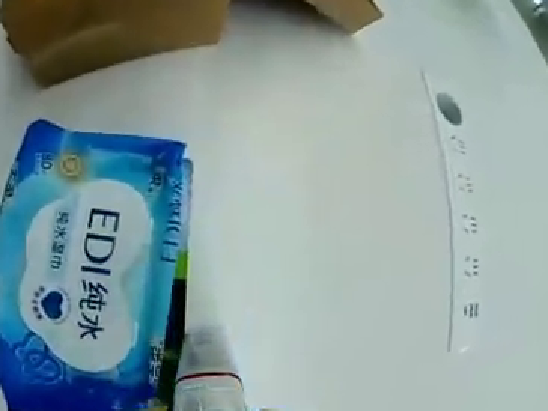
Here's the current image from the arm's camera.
what is distance of the soft wipes pack seen at [86, 268] to the camera
Answer: About 14.7 cm.
camera to the socket strip seen at [464, 214] distance pls
Answer: About 28.6 cm.
How much distance separates the camera from the point at [395, 274]?
Answer: About 24.4 cm.
